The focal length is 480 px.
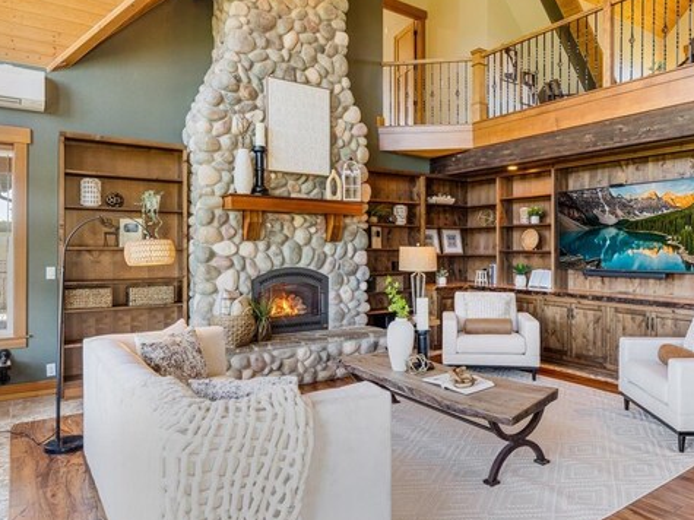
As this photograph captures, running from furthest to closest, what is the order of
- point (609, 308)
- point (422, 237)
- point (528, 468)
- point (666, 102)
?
1. point (422, 237)
2. point (609, 308)
3. point (666, 102)
4. point (528, 468)

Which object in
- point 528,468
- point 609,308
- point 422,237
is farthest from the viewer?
point 422,237

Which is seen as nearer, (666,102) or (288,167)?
(666,102)

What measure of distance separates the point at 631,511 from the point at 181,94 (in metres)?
5.22

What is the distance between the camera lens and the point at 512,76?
6.85m

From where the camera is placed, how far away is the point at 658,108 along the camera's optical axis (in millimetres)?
4132

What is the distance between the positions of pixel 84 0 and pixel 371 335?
3942 mm

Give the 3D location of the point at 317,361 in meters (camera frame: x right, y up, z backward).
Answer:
(-0.28, -1.01, -4.94)

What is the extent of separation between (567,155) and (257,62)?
3414 mm

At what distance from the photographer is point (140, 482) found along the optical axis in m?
1.73

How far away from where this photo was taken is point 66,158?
15.8 ft

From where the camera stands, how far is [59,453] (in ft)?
11.2

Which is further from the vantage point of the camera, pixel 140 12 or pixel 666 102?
pixel 140 12

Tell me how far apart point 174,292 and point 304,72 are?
9.01 ft

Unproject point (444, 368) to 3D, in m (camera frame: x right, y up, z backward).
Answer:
(0.72, -0.79, -3.49)

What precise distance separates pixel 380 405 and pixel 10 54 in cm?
459

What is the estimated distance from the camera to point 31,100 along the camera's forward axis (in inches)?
174

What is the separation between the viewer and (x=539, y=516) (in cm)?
242

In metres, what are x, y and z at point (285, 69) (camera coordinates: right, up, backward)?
(-0.65, 2.05, -5.22)

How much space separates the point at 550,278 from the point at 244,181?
389 cm

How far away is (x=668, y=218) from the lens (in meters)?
4.72

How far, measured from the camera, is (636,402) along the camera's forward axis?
3.62m
